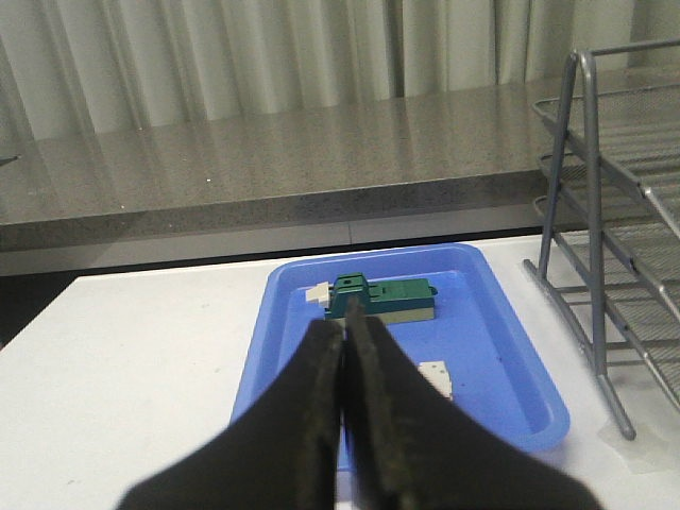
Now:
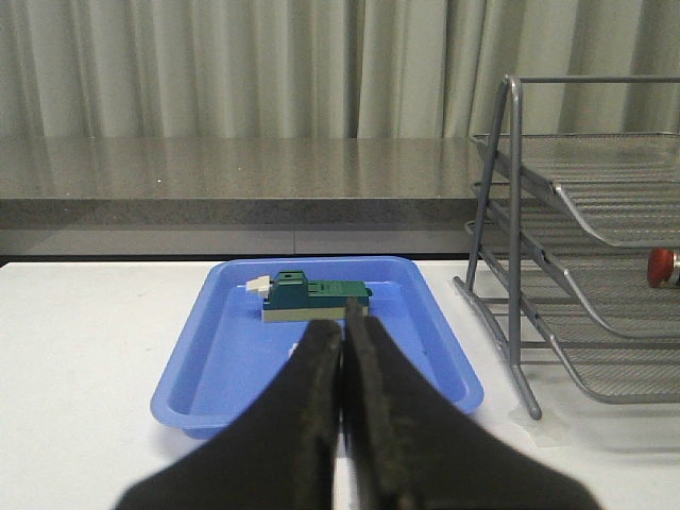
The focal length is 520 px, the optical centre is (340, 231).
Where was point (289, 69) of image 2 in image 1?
[326, 33]
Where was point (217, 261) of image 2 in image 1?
[274, 261]
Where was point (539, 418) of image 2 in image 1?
[633, 438]
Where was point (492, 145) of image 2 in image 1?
[561, 124]
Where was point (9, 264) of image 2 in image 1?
[77, 279]
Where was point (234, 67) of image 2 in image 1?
[269, 38]
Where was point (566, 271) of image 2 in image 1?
[662, 287]
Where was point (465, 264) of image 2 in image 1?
[536, 242]
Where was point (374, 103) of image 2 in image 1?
[420, 57]
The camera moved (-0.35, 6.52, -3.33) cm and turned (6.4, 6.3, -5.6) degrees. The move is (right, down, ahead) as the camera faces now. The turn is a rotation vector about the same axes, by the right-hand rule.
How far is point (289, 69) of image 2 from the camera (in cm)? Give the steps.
Match in image 1: (326, 33)
Lens distortion: small
With the camera's turn undone = (326, 33) rotated by (-6.4, -6.3, 5.6) degrees = (286, 93)
Shift in y = 93 - 69 = 24 px
Pixels from centre = 93 - 231 = -138 px
Depth = (focal length * move down - pixels from centre * move ahead) / shift = (520 * 6.52 - (-138) * (-3.33)) / 24 = (3390.4 - 459.54) / 24 = 2930.86 / 24 = 122.1 cm
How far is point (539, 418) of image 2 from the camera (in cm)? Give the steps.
Match in image 1: (633, 438)
Lens distortion: small
With the camera's turn undone = (633, 438) rotated by (-6.4, -6.3, 5.6) degrees = (551, 521)
Shift in y = 521 - 418 = 103 px
Pixels from centre = 521 - 231 = 290 px
Depth = (focal length * move down - pixels from centre * move ahead) / shift = (520 * 6.52 - 290 * (-3.33)) / 103 = (3390.4 - (-965.7)) / 103 = 4356.1 / 103 = 42.3 cm
